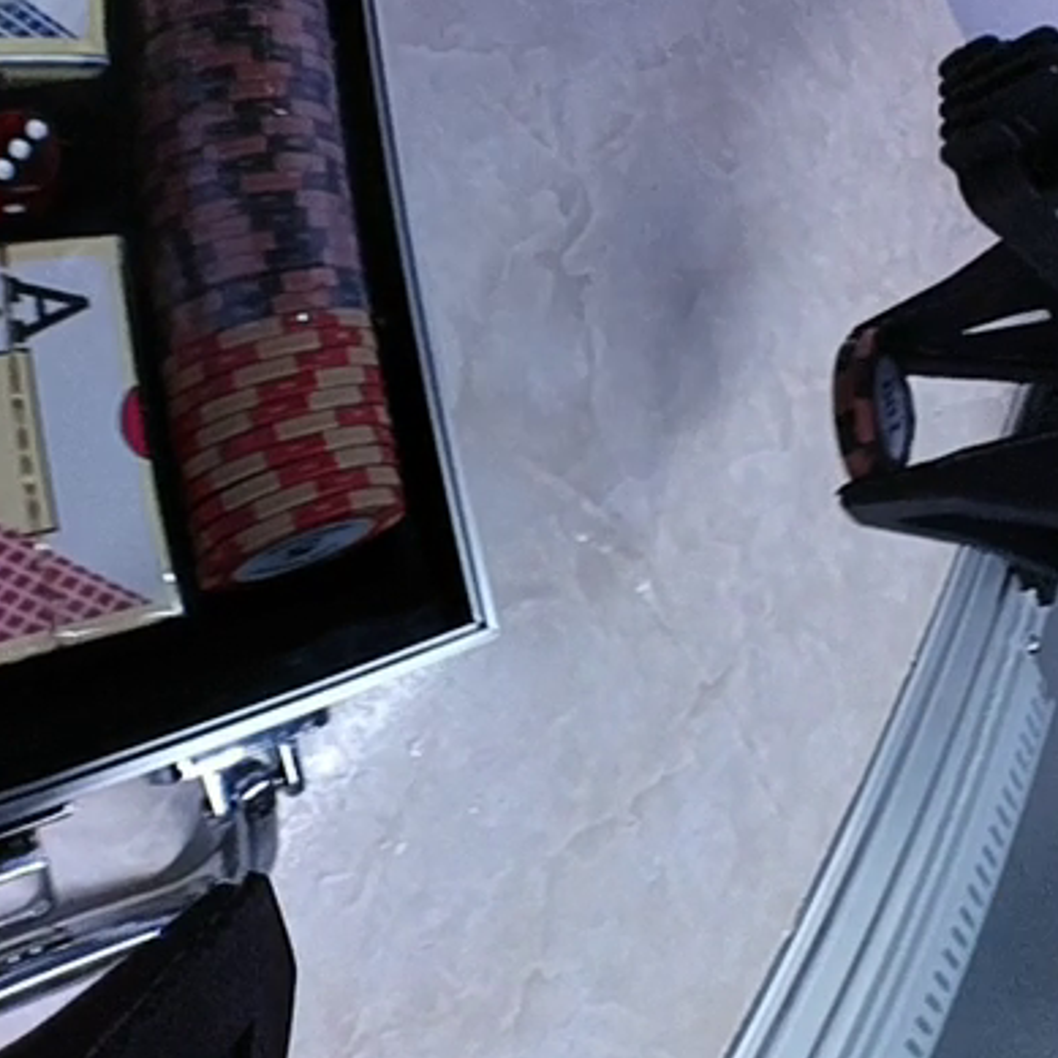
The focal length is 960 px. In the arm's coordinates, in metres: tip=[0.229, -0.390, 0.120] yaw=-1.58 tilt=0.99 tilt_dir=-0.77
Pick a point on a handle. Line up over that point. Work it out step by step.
Handle: at (36, 950)
Where the gripper would land: (260, 808)
Error right in the image ≈ -0.050 m
Error up in the image ≈ -0.024 m
Image right, in the arm's axes = (cos(yaw), sin(yaw)) = (cos(-1.58), sin(-1.58)) = (-0.009, -1.000)
Image up, in the arm's axes = (-sin(yaw), cos(yaw)) = (1.000, -0.009)
Move = error right × image right + error up × image up = -0.050 × (-0.009, -1.000) + (-0.024) × (1.000, -0.009) = (-0.024, 0.050) m
Goal = tip + move = (0.229, -0.390) + (-0.024, 0.050) = (0.205, -0.340) m
Distance to move = √((-0.024)² + 0.050²) = 0.055 m
Lined up before the move (within 0.02 m)? 0.055 ≥ 0.02, so no
